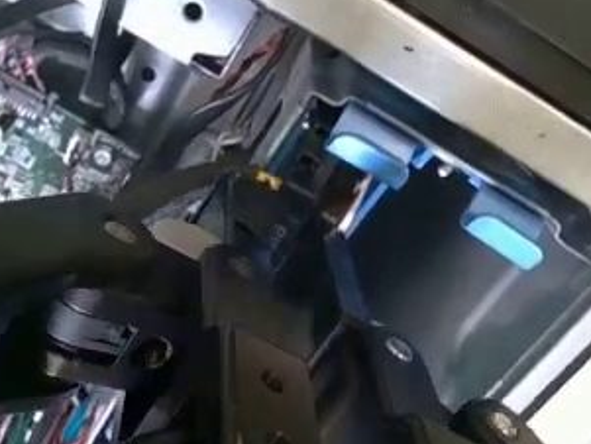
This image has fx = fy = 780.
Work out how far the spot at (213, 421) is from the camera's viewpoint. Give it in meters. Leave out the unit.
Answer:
0.08
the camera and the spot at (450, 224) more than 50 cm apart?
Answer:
No.
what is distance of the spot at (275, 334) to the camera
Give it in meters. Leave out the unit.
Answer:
0.10
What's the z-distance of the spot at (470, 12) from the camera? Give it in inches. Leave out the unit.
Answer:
5
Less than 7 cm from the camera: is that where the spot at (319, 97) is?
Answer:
No.
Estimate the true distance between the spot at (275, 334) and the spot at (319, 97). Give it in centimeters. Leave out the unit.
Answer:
6
